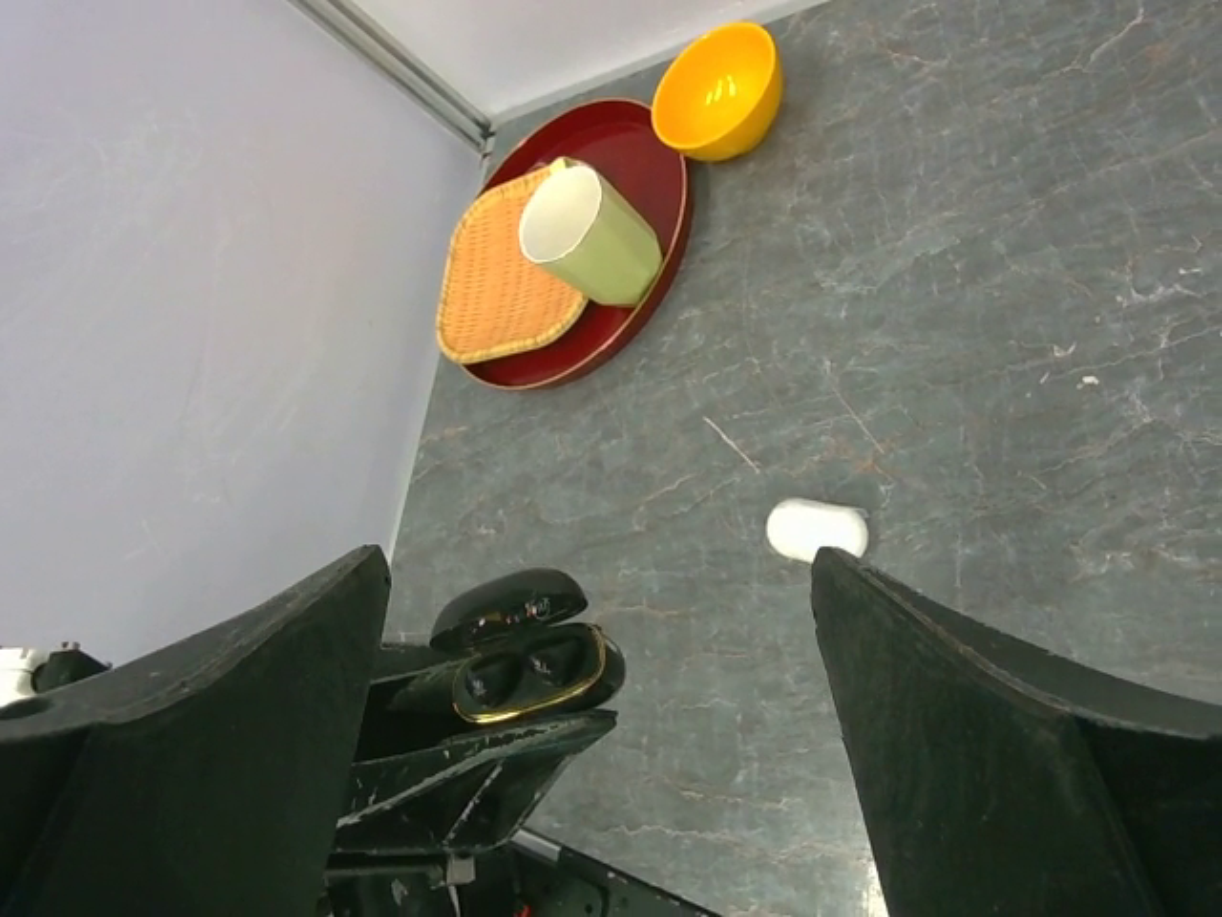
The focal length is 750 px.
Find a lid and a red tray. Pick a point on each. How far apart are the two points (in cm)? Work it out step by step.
Lid: pixel (541, 597), depth ≈ 22.7 cm
Red tray: pixel (608, 132), depth ≈ 73.0 cm
Difference in the image plane ≈ 36.3 cm
Depth difference = 73.0 − 22.7 = 50.3 cm
Distance = √(difference in the image plane² + depth difference²) = √(36.3² + 50.3²) = 62.0 cm
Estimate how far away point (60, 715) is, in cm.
7.1
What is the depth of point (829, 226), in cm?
56.0
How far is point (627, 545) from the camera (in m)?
0.59
